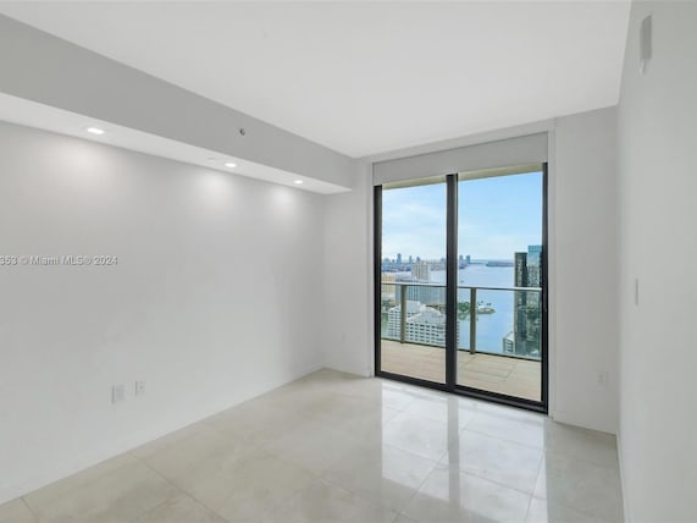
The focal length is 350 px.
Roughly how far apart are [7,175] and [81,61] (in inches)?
33.8

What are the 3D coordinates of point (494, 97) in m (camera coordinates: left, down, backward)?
(-1.12, -1.26, -2.69)

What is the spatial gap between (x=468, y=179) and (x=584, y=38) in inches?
72.1

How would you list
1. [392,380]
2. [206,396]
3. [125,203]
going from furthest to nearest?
[392,380] → [206,396] → [125,203]

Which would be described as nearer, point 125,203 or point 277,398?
point 125,203

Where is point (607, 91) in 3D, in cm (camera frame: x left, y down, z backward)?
(-191, -126, -259)

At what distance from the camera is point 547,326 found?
3.23 meters

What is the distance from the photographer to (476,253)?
3724 mm

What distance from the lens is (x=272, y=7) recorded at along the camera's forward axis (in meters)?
1.74

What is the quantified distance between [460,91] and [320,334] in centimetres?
328

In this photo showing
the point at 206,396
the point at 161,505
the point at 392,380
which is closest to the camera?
the point at 161,505

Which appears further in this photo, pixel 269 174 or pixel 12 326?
pixel 269 174

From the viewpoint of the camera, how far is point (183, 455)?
2.69 m

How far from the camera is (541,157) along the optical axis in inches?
127

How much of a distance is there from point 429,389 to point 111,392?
9.87 ft

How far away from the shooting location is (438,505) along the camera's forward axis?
211 cm

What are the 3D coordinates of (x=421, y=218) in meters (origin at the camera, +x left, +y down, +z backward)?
(-0.85, -0.50, -4.07)

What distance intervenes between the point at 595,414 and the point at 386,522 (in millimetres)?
2108

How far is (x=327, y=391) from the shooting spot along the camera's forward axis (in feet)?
12.8

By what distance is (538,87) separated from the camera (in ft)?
8.34

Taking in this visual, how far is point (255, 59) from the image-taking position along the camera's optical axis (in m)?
2.18

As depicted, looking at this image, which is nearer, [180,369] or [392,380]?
[180,369]

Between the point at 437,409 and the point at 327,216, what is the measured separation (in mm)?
2657
